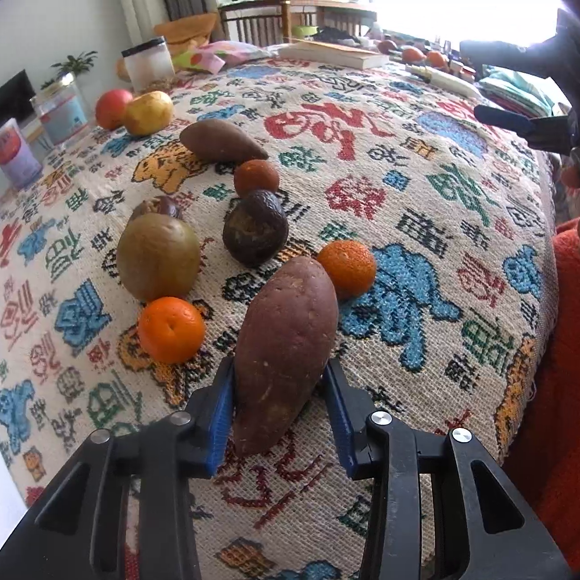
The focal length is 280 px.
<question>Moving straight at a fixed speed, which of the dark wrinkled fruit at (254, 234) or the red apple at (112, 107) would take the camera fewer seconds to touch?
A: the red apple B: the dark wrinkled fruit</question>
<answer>B</answer>
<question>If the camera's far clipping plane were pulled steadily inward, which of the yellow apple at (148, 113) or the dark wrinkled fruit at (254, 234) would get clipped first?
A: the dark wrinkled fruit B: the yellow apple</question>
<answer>B</answer>
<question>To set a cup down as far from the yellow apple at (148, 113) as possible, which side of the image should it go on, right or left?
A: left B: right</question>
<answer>B</answer>
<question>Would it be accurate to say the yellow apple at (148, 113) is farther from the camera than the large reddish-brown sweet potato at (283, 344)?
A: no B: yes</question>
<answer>B</answer>
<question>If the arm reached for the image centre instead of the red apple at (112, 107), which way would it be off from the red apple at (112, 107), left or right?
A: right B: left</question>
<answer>A</answer>
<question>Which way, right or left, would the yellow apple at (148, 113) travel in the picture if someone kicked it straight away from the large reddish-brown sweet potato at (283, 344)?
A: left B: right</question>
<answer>A</answer>
